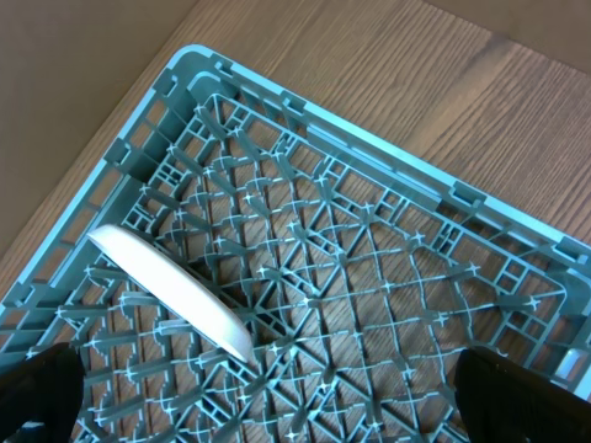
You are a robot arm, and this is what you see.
From the lens, point (432, 192) is about 0.403 metres away.
From the lens, point (467, 117) is about 0.475 metres away.
From the lens, point (156, 211) is about 0.498 metres away.
From the lens, point (505, 106) is about 0.471 metres away.
From the lens, point (117, 267) is about 0.489 metres away.
